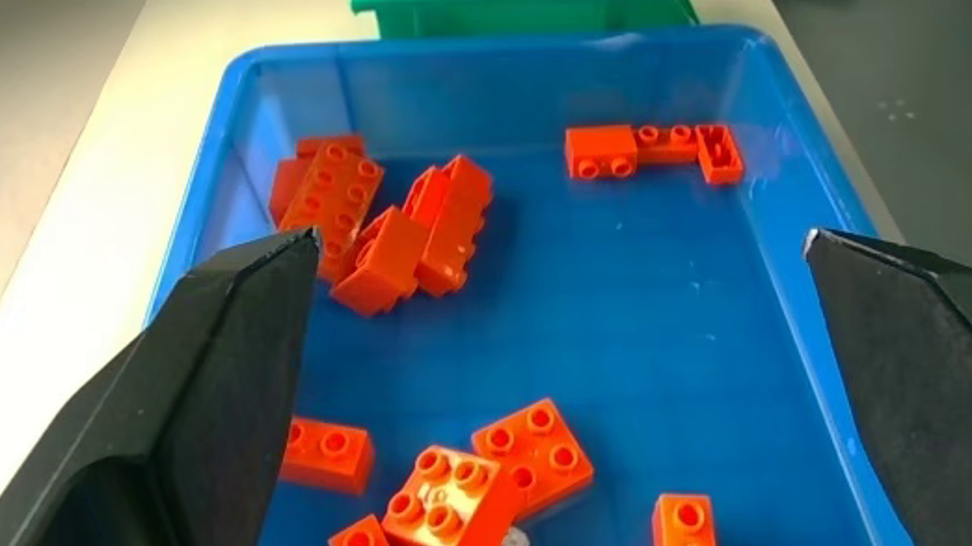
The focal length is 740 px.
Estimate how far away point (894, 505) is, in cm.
8.0
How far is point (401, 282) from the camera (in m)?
0.266
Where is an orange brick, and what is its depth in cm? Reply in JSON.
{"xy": [542, 457], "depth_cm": 23.0}
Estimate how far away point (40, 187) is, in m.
0.333
